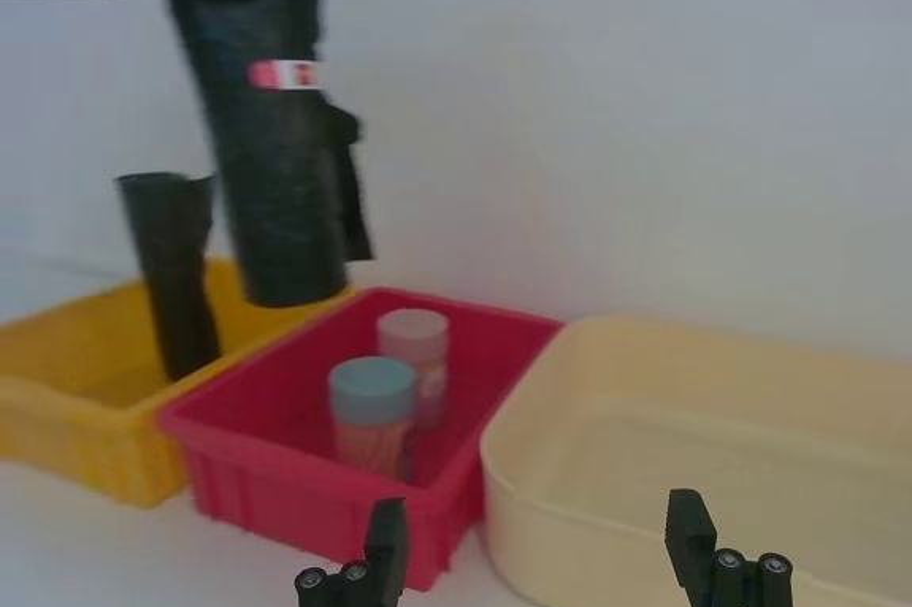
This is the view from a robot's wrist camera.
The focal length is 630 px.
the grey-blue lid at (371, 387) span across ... 1.8 inches
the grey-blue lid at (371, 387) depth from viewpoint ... 13.6 inches
